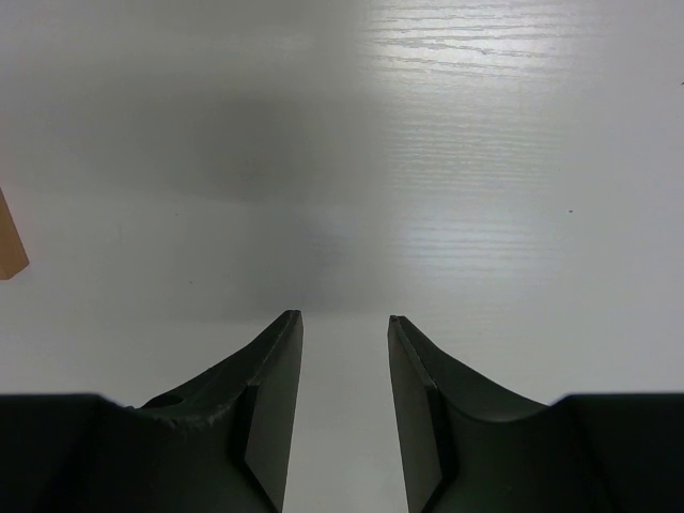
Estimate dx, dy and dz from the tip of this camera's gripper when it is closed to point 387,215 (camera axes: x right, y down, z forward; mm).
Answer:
(20, -42, 40)

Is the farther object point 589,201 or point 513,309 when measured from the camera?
point 513,309

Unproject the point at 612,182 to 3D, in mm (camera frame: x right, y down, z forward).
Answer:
(116, -35, 183)

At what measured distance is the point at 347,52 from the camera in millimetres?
156

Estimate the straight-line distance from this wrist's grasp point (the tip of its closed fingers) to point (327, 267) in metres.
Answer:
0.056

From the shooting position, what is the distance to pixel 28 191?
179 millimetres

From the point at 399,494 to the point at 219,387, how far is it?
10.13 inches

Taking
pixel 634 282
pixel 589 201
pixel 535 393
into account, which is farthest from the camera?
pixel 535 393

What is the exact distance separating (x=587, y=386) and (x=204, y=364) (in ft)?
0.718

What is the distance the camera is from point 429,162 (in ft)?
0.581

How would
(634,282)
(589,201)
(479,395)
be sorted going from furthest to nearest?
1. (634,282)
2. (589,201)
3. (479,395)

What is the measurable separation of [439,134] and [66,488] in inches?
6.58

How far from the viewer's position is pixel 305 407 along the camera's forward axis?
24.6 cm

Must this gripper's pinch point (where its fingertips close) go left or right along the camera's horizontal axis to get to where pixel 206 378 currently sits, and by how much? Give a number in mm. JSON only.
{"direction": "left", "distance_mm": 26}

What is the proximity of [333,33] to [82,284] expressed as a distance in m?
0.164

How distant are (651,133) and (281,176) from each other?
156mm

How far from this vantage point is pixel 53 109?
0.536ft

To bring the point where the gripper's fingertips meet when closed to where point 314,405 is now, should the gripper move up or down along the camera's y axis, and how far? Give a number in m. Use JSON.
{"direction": "down", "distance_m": 0.063}

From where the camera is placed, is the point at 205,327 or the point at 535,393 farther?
the point at 535,393

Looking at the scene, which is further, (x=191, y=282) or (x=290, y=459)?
(x=290, y=459)

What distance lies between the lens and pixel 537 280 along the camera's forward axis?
0.678 ft

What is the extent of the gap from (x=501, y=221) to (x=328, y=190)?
0.262ft

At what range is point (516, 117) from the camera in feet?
0.554

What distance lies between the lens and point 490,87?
6.42 inches

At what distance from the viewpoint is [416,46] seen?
15.6cm

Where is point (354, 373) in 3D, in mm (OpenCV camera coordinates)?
(2, 62, 234)

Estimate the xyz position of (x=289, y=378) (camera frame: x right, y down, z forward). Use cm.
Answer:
(-1.6, 3.1, 11.3)
